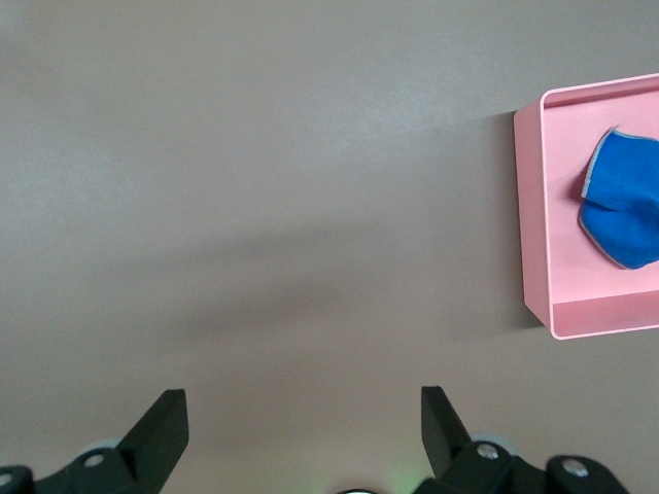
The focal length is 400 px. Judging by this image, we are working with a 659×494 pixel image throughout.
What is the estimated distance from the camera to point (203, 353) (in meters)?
0.66

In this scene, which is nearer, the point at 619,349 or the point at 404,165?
the point at 404,165

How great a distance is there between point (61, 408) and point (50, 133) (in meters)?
0.47

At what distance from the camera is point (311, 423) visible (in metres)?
0.68

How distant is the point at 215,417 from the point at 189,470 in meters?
0.12

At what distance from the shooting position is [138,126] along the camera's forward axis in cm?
59.1

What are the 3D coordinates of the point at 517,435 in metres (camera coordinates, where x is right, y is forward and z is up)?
(0.315, 0.671, -0.318)

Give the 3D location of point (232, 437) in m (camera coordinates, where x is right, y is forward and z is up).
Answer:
(-0.174, 0.689, -0.330)

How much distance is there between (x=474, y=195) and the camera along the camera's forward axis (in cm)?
59.7

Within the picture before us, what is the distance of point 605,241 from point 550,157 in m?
0.14

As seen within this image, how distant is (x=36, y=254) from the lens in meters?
0.64

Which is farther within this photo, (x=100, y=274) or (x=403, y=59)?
(x=100, y=274)

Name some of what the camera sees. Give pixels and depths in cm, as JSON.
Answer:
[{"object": "cloth", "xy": [624, 210], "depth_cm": 54.4}, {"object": "bin", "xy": [532, 217], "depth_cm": 55.0}]

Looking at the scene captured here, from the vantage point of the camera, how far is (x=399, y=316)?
2.089 ft

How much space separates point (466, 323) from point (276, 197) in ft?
1.18

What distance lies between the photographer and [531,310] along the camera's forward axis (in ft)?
1.95

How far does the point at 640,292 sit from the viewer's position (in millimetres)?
613
